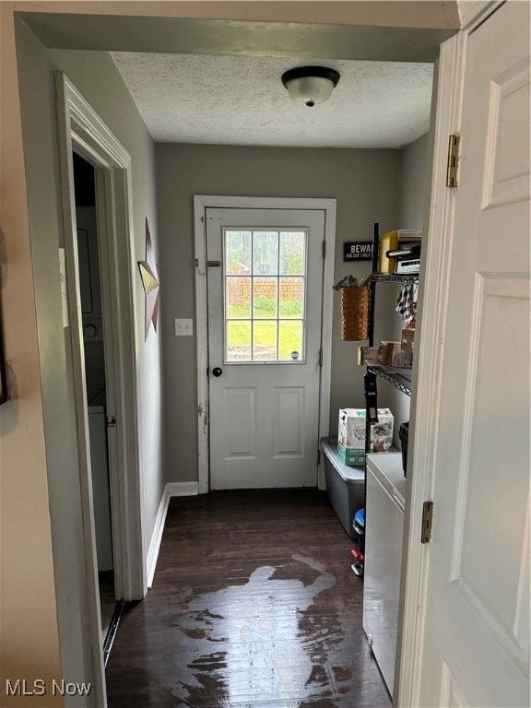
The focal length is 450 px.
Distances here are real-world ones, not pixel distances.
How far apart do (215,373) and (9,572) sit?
84.0 inches

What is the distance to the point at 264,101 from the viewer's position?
2.10 metres

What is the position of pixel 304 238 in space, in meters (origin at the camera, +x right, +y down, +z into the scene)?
(0.26, -0.78, 3.00)

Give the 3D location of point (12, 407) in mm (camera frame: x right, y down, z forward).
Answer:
(-536, 112, 946)

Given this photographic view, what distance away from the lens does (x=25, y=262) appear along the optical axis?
0.91 meters

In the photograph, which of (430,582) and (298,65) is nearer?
(430,582)

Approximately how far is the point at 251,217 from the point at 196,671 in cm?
247

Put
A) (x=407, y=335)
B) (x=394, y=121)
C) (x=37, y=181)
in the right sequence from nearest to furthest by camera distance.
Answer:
(x=37, y=181) → (x=407, y=335) → (x=394, y=121)

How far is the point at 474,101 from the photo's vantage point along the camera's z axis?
812 mm

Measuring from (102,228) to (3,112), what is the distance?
1.00m

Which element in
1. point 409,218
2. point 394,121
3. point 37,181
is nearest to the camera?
point 37,181

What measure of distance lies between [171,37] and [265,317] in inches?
87.3

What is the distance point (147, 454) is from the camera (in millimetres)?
2348

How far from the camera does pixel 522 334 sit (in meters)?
0.69

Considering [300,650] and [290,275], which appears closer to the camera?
[300,650]

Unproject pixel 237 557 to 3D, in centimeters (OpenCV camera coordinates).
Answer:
(-16, 115, 253)

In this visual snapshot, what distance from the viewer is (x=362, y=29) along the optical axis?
86 cm

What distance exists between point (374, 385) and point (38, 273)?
1459 millimetres

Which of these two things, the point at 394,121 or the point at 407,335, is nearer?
the point at 407,335

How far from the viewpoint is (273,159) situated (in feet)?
9.57

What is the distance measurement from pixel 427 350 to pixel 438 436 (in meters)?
0.18

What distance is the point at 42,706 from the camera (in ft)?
3.38

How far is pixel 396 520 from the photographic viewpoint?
60.7 inches
